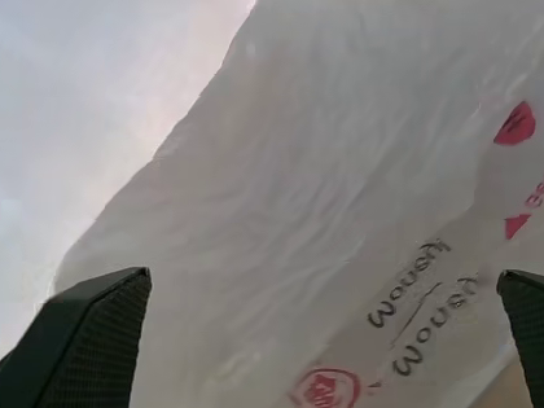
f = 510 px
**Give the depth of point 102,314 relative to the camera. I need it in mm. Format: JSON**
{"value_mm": 77}

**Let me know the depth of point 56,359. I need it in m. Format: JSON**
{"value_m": 0.063}

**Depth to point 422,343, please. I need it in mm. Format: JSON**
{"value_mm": 235}

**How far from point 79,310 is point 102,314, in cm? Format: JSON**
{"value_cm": 0.5}

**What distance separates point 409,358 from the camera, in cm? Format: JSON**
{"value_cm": 23.7}

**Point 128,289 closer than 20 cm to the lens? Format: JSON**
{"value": true}

